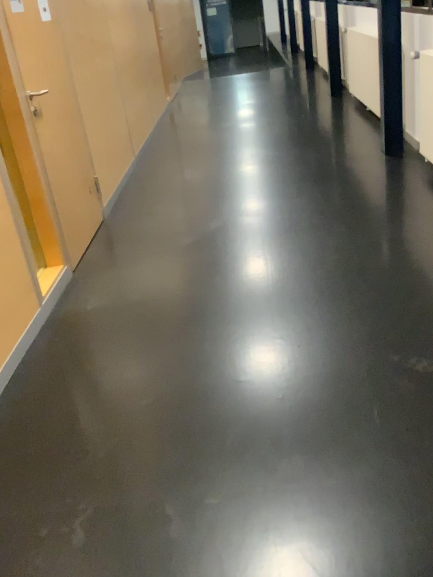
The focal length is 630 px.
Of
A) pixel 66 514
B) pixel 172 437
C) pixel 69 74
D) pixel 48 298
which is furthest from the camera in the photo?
pixel 69 74

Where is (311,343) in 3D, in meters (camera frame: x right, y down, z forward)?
(0.41, 0.23, 2.67)

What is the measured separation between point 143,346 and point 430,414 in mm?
1295

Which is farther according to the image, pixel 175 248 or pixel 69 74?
pixel 69 74

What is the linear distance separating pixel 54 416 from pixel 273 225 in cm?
205

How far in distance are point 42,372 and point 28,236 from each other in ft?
2.57

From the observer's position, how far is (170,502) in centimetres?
196

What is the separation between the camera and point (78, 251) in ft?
13.0

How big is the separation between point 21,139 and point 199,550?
2340 mm

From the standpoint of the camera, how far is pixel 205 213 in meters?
4.43

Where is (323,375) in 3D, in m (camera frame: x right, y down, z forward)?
(0.42, 0.34, 2.45)

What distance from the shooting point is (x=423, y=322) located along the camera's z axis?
2675mm

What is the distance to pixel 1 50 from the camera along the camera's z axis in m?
3.10

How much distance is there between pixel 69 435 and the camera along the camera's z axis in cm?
235

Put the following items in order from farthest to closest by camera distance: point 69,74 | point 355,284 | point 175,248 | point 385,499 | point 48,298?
point 69,74 → point 175,248 → point 48,298 → point 355,284 → point 385,499

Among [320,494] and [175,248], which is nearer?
[320,494]

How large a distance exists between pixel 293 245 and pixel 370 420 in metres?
1.66

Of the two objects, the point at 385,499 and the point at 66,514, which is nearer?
the point at 385,499

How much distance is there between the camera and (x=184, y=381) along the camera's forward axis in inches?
101

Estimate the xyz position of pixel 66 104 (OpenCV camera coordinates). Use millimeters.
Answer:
(-984, -1211, 4104)

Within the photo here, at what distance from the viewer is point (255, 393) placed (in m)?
2.41

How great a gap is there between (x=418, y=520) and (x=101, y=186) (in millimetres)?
3670

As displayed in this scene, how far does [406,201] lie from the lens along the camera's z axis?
409 centimetres
